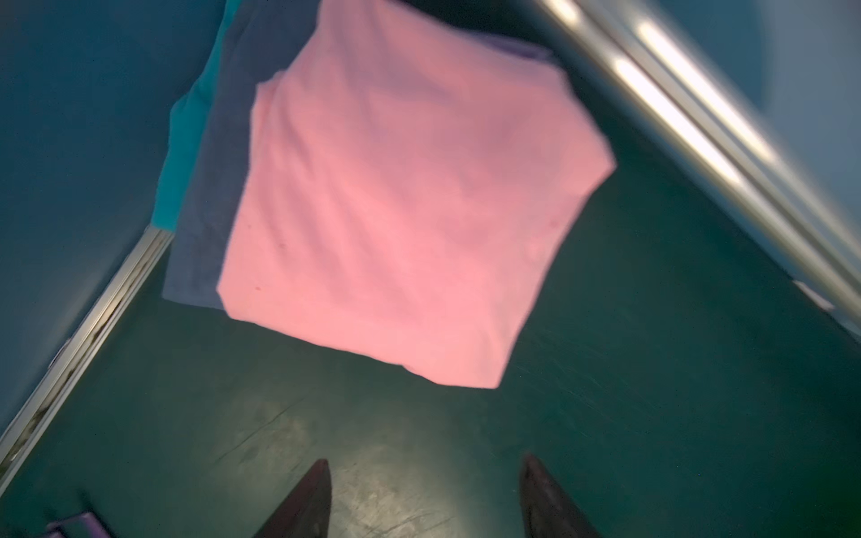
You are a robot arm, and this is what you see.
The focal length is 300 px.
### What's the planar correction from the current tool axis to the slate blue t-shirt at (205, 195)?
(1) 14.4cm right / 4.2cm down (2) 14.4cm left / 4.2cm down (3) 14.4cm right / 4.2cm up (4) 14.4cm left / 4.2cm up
(4) 14.4cm left / 4.2cm up

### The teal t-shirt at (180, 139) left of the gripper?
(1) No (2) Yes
(2) Yes

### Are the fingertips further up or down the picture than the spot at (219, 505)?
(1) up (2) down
(1) up

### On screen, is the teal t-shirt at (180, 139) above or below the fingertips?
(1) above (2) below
(1) above

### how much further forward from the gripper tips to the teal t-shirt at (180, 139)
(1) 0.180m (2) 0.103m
(1) 0.180m

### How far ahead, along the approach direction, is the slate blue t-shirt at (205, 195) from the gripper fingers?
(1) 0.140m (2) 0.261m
(1) 0.140m

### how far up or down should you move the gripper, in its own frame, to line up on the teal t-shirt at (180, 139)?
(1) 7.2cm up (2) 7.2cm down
(1) 7.2cm up

